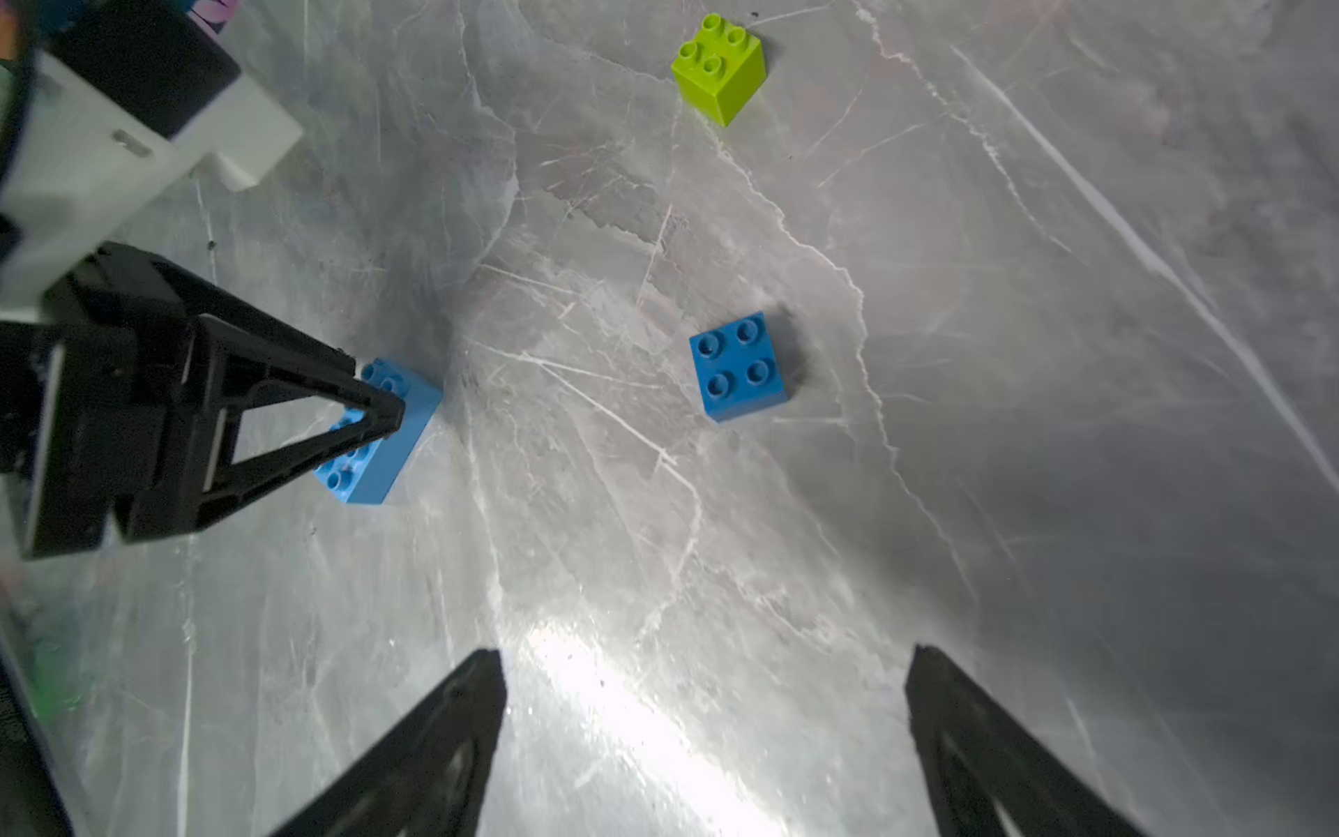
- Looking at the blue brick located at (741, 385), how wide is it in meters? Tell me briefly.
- About 0.031 metres across.
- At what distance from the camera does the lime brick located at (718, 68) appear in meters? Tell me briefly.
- 0.210 metres from the camera.
